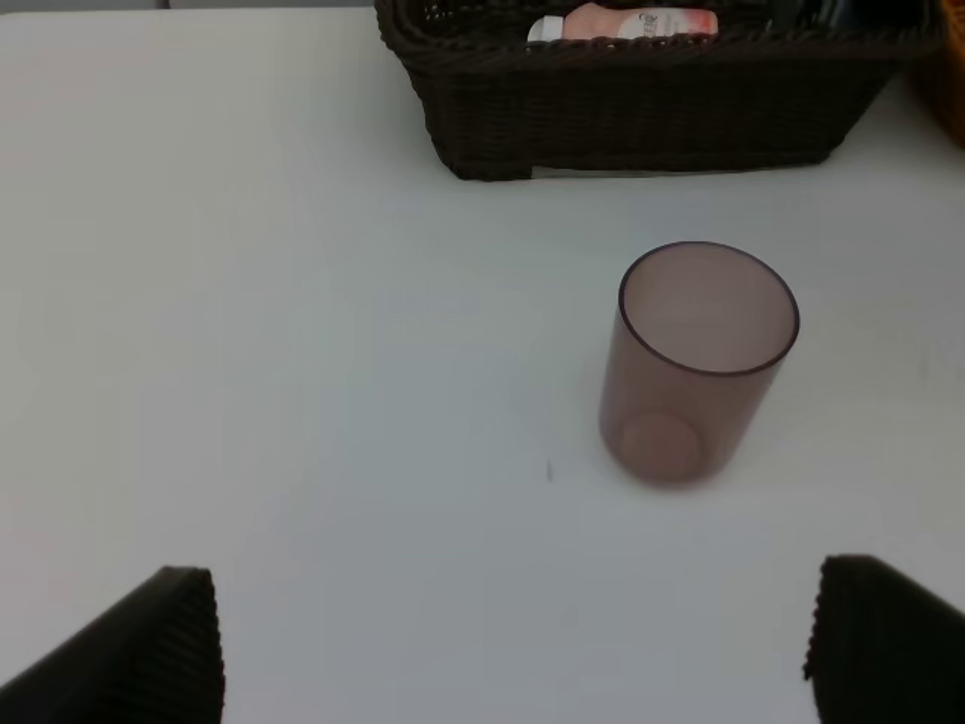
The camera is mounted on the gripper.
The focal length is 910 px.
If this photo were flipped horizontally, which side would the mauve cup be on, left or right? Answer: left
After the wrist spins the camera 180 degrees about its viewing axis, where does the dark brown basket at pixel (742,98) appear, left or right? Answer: left
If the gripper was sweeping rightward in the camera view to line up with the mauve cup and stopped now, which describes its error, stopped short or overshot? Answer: stopped short
